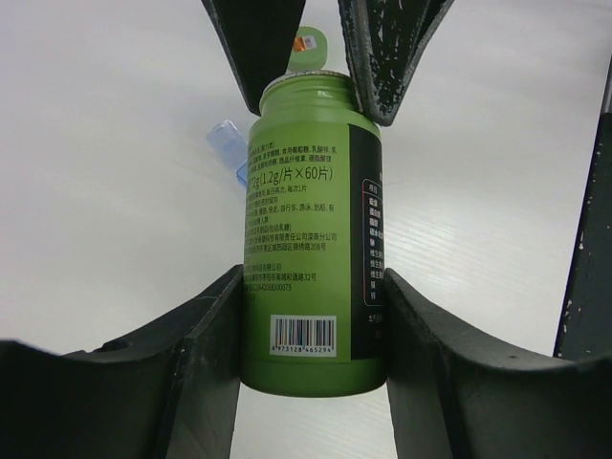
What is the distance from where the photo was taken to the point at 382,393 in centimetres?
30.3

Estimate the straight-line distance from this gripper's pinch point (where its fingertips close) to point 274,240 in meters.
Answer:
0.043

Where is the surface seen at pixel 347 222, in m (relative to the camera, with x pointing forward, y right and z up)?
(0.111, 0.011, 0.002)

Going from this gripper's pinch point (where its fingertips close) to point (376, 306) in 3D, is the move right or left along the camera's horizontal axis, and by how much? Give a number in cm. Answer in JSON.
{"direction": "right", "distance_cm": 1.9}

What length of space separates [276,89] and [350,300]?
7.4cm

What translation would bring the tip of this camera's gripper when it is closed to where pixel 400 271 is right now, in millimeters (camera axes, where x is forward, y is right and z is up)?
(184, 79, -17)

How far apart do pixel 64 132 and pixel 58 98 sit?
0.046 m

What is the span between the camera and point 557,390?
44 mm

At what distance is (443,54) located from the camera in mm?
404

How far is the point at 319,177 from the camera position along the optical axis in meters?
0.112

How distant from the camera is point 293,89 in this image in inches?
4.77

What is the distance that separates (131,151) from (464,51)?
1.214ft

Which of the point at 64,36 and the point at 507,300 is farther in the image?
the point at 64,36

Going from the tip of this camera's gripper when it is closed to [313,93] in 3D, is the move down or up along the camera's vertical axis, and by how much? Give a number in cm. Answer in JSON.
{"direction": "up", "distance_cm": 6.3}

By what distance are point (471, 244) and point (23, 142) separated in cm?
46.0

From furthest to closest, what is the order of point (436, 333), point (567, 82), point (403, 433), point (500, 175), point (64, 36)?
point (64, 36), point (567, 82), point (500, 175), point (403, 433), point (436, 333)

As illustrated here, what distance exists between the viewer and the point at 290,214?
0.111 m

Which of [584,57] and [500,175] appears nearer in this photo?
[500,175]

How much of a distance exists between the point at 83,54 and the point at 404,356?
1.581 feet

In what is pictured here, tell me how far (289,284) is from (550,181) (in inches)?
13.75

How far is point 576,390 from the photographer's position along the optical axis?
4.1cm

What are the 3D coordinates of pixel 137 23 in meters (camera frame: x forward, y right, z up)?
(0.429, -0.201, 0.240)

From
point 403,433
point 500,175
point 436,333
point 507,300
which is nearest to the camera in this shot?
point 436,333

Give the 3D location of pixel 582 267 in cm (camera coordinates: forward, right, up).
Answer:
(32.8, 24.2, -3.3)

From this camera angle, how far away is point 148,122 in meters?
0.387

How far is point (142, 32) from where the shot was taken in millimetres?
424

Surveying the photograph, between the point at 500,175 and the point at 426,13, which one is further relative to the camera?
the point at 500,175
